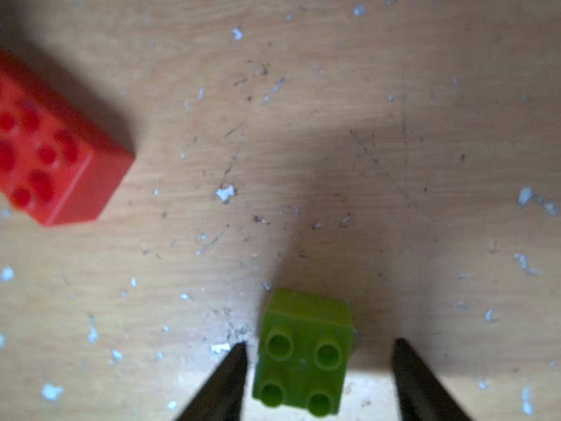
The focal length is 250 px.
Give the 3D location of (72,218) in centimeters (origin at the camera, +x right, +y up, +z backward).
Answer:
(-7.7, -0.3, -10.6)

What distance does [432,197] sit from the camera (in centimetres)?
9.2

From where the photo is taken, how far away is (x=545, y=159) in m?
0.084

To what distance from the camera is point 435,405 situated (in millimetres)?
61

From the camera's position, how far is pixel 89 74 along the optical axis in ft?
0.368

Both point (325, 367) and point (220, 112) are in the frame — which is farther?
point (220, 112)

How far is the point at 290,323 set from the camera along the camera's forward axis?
0.083 meters

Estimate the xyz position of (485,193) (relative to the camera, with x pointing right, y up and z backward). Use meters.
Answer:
(0.080, 0.006, -0.089)

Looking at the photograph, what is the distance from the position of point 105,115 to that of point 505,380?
0.193 m

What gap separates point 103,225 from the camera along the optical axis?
117mm

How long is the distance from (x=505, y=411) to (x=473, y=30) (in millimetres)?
143

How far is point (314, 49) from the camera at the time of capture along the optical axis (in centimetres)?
9.6

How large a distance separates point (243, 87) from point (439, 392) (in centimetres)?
11.5

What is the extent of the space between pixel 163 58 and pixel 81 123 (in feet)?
0.126

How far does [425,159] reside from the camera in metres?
0.092

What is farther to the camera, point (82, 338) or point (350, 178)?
point (82, 338)

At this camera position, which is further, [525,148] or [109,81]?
[109,81]

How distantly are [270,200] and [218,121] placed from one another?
3.6 cm

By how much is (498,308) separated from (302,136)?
0.102m

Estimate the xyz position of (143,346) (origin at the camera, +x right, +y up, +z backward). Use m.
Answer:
(-0.059, -0.055, -0.119)

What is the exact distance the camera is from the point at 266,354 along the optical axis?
0.273 ft
